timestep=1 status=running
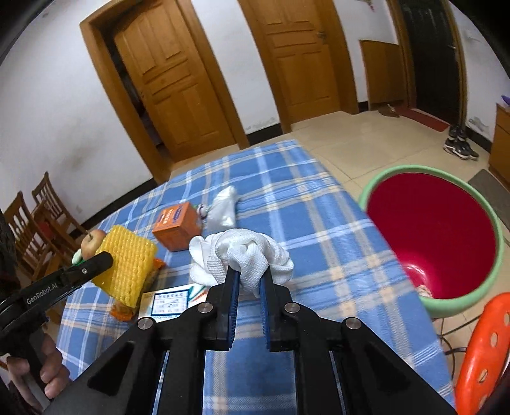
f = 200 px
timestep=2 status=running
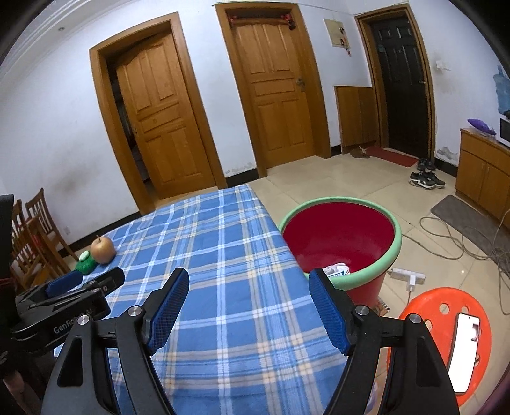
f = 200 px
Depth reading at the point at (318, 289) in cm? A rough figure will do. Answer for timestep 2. 10 centimeters
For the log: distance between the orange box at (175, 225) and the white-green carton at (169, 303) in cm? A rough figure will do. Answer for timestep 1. 9 centimeters
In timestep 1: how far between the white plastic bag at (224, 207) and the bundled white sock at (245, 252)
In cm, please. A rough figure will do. 14 centimeters
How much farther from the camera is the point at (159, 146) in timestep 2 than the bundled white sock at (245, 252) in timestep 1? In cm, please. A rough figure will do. 185 centimeters
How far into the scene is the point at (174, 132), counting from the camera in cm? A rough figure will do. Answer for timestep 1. 189 centimeters
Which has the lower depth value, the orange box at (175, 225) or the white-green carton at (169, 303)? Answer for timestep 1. The white-green carton
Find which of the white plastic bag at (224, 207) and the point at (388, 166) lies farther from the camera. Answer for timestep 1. The point at (388, 166)
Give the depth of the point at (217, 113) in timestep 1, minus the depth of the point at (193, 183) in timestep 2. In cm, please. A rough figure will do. -47 centimeters
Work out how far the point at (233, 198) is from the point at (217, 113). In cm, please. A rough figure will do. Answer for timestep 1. 179 centimeters
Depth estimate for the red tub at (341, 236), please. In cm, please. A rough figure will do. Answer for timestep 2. 46 centimeters
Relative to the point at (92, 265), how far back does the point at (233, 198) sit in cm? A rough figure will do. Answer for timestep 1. 13 centimeters
